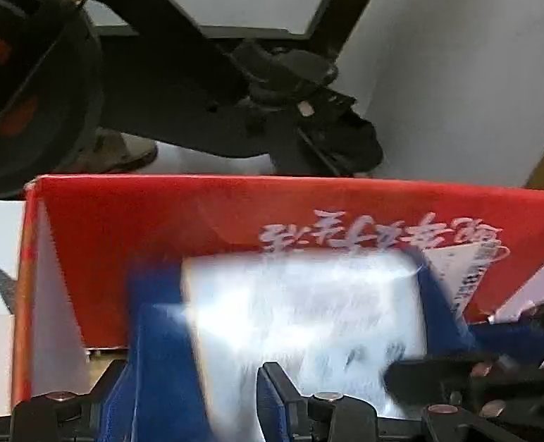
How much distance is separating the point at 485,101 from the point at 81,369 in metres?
0.822

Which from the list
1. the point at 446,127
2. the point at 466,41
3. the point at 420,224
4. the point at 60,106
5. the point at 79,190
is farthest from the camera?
the point at 446,127

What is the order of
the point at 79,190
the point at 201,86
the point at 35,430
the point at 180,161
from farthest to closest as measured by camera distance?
the point at 180,161
the point at 201,86
the point at 79,190
the point at 35,430

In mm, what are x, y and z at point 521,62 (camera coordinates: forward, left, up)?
(749, -404, 252)

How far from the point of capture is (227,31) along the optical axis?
2.565ft

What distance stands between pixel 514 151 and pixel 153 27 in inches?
22.95

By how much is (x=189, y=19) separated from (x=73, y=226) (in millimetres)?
606

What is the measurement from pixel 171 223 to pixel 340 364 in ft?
0.268

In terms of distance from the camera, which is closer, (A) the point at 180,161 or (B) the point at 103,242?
(B) the point at 103,242

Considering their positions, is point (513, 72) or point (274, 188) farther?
point (513, 72)

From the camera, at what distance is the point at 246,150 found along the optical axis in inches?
37.45

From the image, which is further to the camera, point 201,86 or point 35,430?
point 201,86

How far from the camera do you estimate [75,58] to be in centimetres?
69.1

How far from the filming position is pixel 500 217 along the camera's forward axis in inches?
9.78

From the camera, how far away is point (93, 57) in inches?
27.85

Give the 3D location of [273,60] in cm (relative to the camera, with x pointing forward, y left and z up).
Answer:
(58.3, -0.5, 18.2)

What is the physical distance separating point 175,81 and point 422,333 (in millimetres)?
697

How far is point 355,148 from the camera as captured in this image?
1.129m

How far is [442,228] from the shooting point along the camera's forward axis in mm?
242

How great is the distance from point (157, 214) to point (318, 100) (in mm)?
474

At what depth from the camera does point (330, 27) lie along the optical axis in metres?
0.768

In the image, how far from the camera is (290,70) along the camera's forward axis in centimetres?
58.8

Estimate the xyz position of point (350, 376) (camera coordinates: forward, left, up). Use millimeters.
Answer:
(179, -29, -54)
